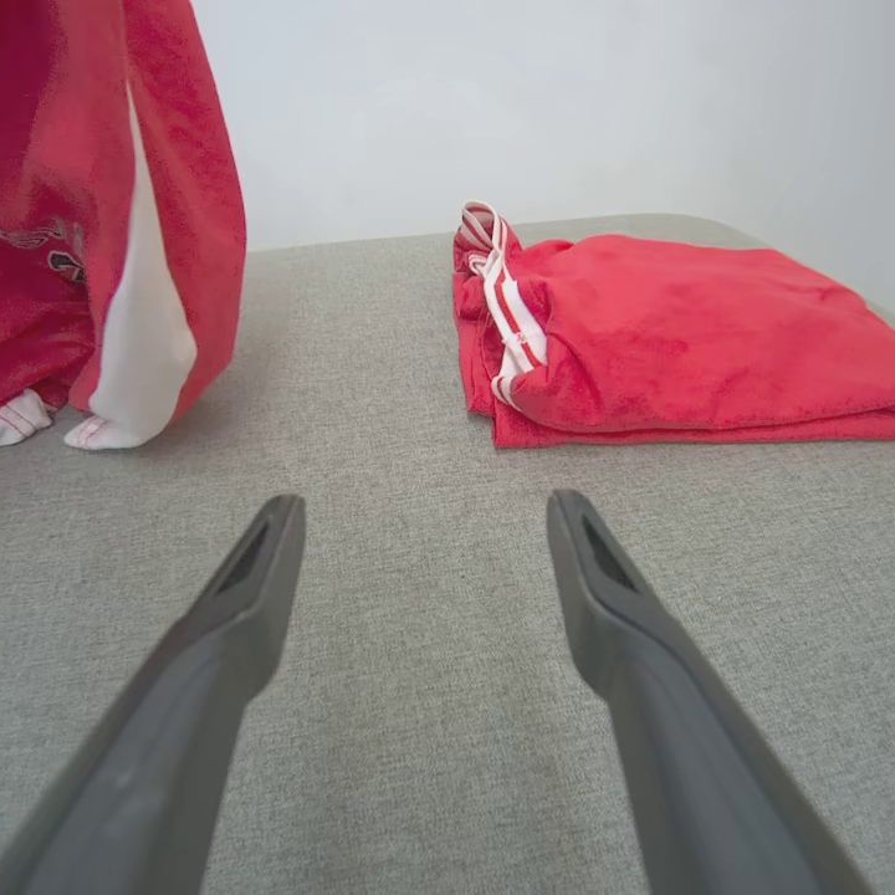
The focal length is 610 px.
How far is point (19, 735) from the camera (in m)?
0.17
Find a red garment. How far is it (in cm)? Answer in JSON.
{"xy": [637, 339], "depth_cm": 23.2}
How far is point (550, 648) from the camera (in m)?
0.19
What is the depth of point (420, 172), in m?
0.60
